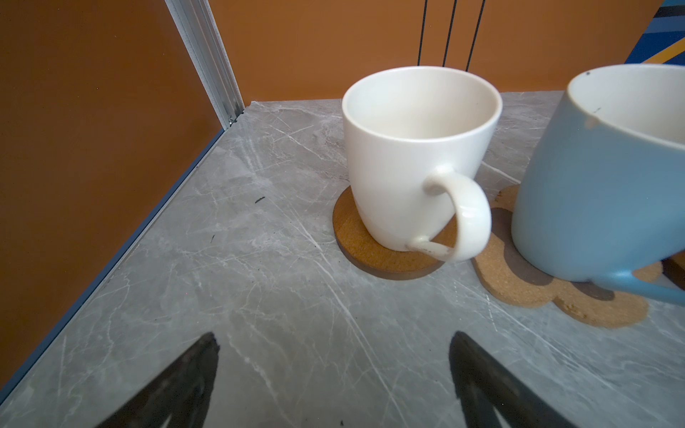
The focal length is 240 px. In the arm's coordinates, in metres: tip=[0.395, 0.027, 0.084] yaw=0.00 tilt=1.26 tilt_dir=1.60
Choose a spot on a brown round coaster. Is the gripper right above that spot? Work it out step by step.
Brown round coaster: pixel (381, 262)
Where the gripper would land: (342, 391)
Gap right in the image ≈ 0.033 m
Gap up in the image ≈ 0.074 m
Image right, in the arm's axes = (cos(yaw), sin(yaw)) = (cos(0.00), sin(0.00)) = (1.000, 0.000)
Image up, in the arm's axes = (-sin(yaw), cos(yaw)) = (0.000, 1.000)
Move = gap right × image right + gap up × image up = 0.033 × (1.000, 0.000) + 0.074 × (0.000, 1.000) = (0.033, 0.074) m
Goal = tip + move = (0.395, 0.027) + (0.033, 0.074) = (0.428, 0.101) m
Distance to move = √(0.033² + 0.074²) = 0.081 m
Lined up (within 0.02 m)? 0.081 ≥ 0.02, so no
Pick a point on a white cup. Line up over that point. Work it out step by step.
White cup: pixel (419, 115)
Where the gripper would land: (342, 391)
Gap right in the image ≈ 0.064 m
Gap up in the image ≈ 0.133 m
Image right, in the arm's axes = (cos(yaw), sin(yaw)) = (cos(0.00), sin(0.00)) = (1.000, 0.000)
Image up, in the arm's axes = (-sin(yaw), cos(yaw)) = (0.000, 1.000)
Move = gap right × image right + gap up × image up = 0.064 × (1.000, 0.000) + 0.133 × (0.000, 1.000) = (0.064, 0.133) m
Goal = tip + move = (0.395, 0.027) + (0.064, 0.133) = (0.459, 0.160) m
Distance to move = √(0.064² + 0.133²) = 0.148 m
Lined up before moving (within 0.02 m)? 0.148 ≥ 0.02, so no
